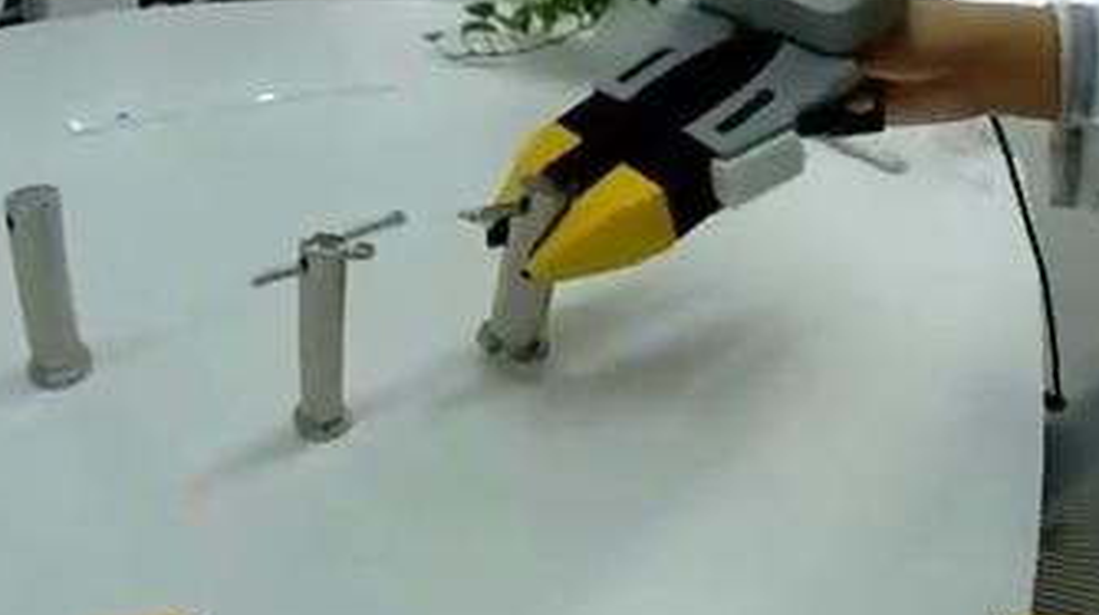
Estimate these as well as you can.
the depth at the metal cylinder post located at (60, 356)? around 18.6 cm
